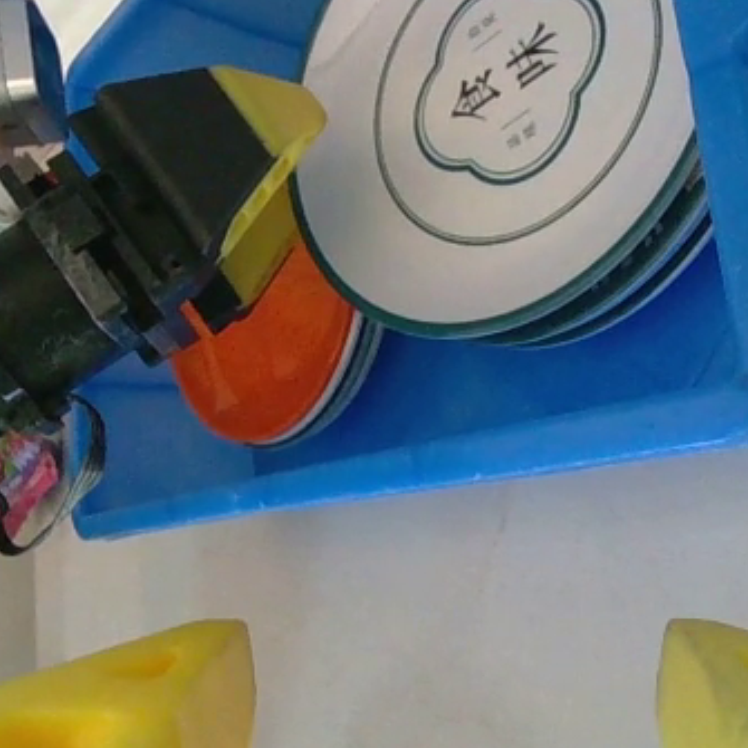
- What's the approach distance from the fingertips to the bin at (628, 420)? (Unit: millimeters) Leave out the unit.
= 88
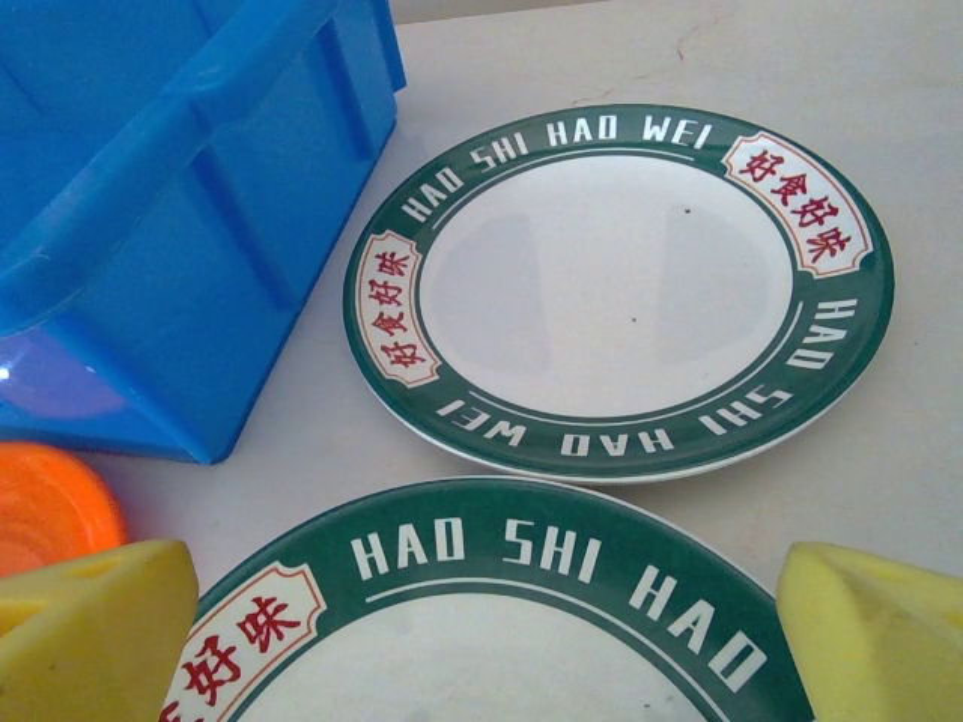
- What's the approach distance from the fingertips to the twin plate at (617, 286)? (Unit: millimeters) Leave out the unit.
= 132
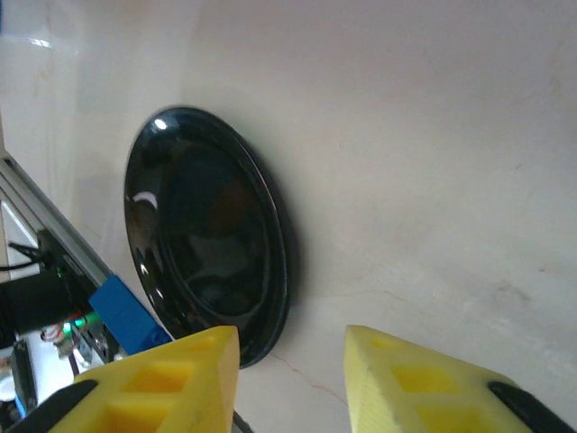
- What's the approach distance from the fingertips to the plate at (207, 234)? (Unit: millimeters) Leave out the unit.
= 106
